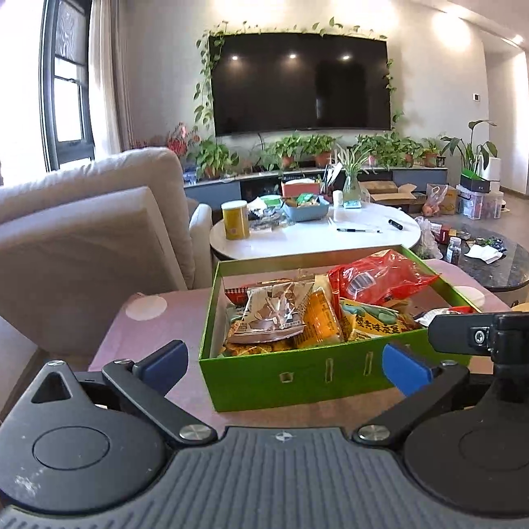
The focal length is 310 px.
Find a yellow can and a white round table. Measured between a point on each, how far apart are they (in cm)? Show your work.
Yellow can: at (236, 220), depth ≈ 96.9 cm
White round table: at (324, 236), depth ≈ 96.0 cm
Gap across the image ≈ 28.9 cm
Depth gap = 96.9 − 96.0 = 0.9 cm
Distance = √(gap across the image² + depth gap²) = √(28.9² + 0.9²) = 28.9 cm
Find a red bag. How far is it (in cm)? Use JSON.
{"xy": [377, 275], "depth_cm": 32.0}
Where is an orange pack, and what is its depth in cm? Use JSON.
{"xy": [318, 318], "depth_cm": 28.2}
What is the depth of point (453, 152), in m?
2.547
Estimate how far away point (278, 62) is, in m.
2.079
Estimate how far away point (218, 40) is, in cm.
189.2
